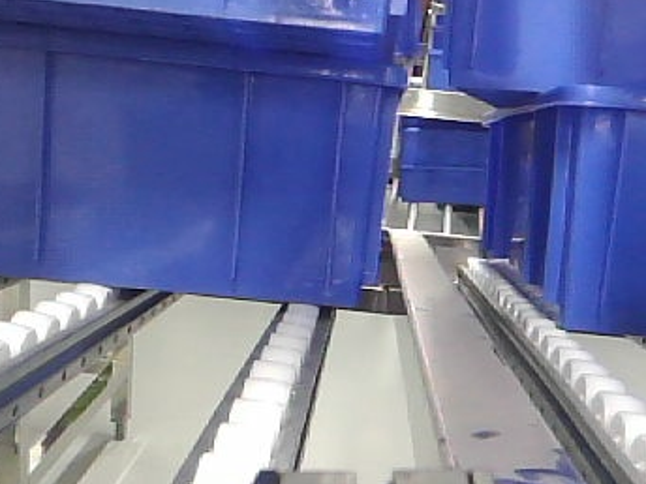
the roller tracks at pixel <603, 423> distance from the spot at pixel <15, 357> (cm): 30
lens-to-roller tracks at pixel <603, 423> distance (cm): 44
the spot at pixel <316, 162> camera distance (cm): 66
